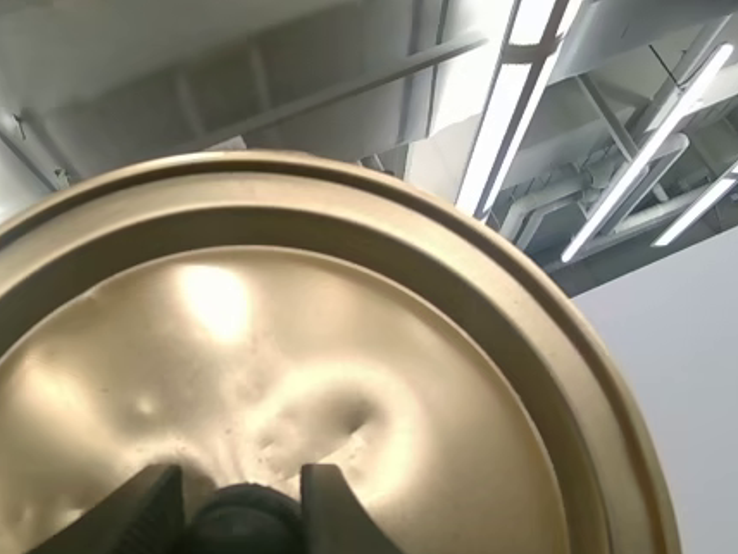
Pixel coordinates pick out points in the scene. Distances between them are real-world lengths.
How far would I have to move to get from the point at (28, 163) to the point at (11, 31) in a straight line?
1.1 feet.

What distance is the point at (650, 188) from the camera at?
9.9 feet.

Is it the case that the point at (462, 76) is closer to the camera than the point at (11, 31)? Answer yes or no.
No.

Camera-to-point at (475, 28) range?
5.6 feet.

